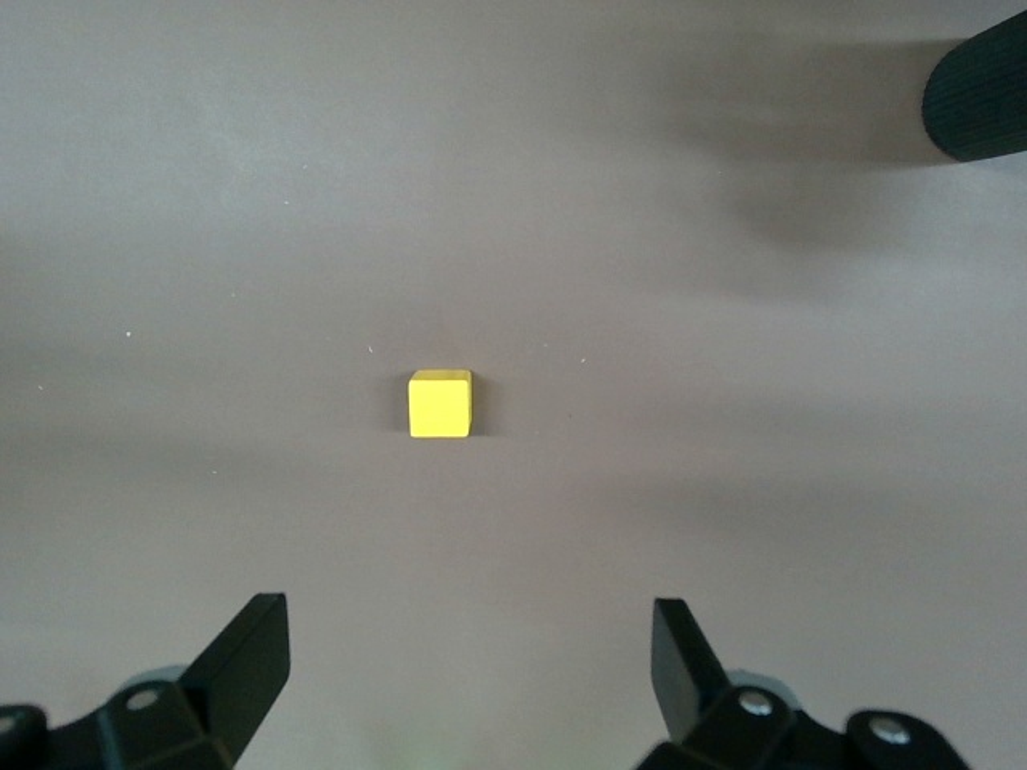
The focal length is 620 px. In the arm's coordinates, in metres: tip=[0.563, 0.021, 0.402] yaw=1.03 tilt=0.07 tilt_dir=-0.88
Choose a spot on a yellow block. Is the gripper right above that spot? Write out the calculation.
Yellow block: pixel (440, 392)
Going straight down, the gripper lands at: (512, 370)
Error right in the image ≈ -0.058 m
Error up in the image ≈ -0.010 m
Image right, in the arm's axes = (cos(yaw), sin(yaw)) = (cos(1.03), sin(1.03)) = (0.515, 0.857)
Image up, in the arm's axes = (-sin(yaw), cos(yaw)) = (-0.857, 0.515)
Move = error right × image right + error up × image up = -0.058 × (0.515, 0.857) + (-0.010) × (-0.857, 0.515) = (-0.021, -0.055) m
New position = tip + move = (0.563, 0.021) + (-0.021, -0.055) = (0.542, -0.034) m
Distance to move = √((-0.021)² + (-0.055)²) = 0.059 m
Lined up (within 0.02 m)? 0.059 ≥ 0.02, so no
